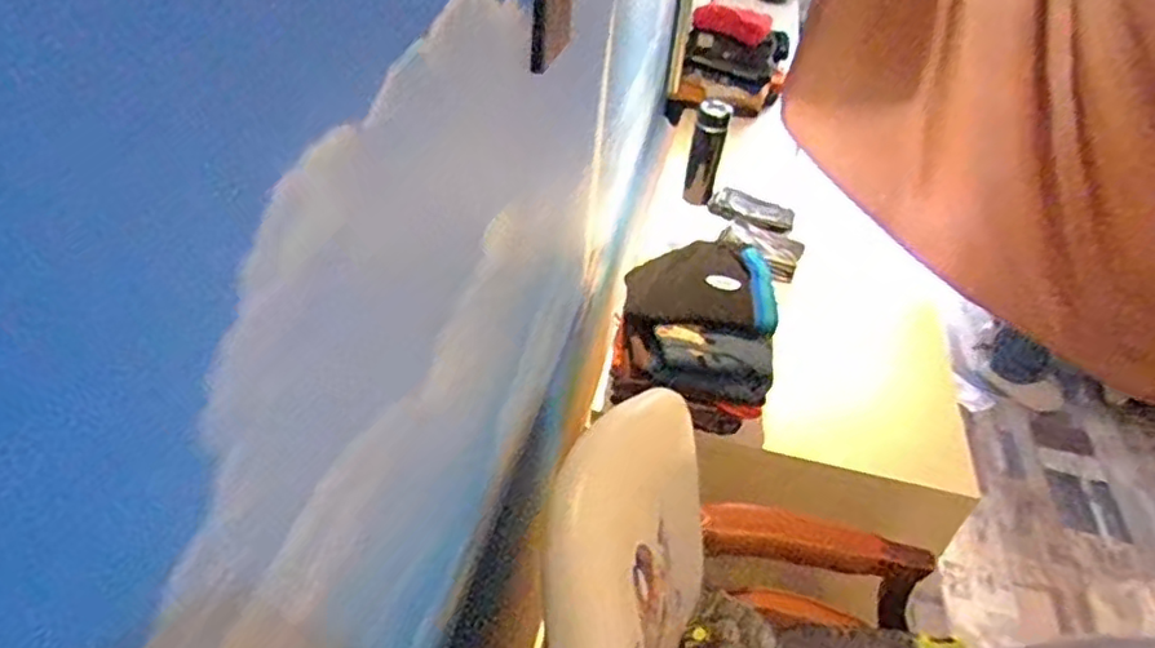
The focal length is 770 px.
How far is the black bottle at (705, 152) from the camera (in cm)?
156.9
